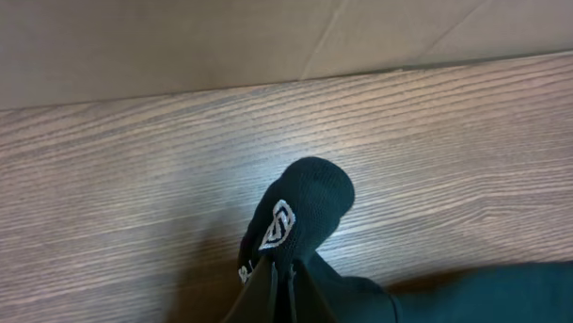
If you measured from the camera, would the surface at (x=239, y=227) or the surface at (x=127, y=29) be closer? Weighing the surface at (x=239, y=227) against the surface at (x=127, y=29) for camera distance, the nearer is the surface at (x=127, y=29).
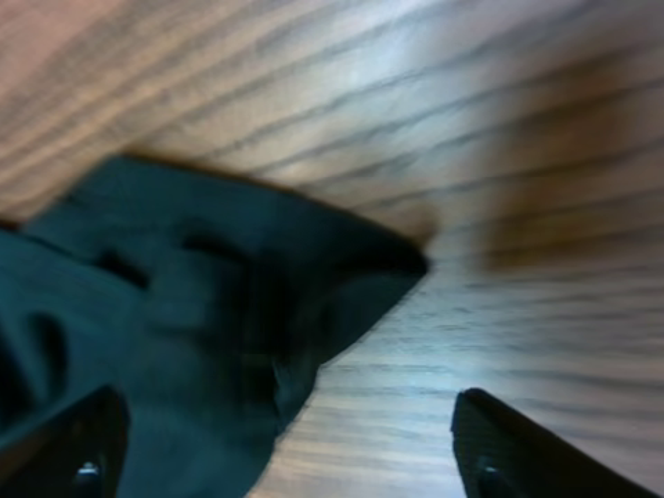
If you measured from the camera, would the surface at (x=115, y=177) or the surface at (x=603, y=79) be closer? Weighing the surface at (x=115, y=177) against the surface at (x=603, y=79) for camera distance, the nearer is the surface at (x=603, y=79).
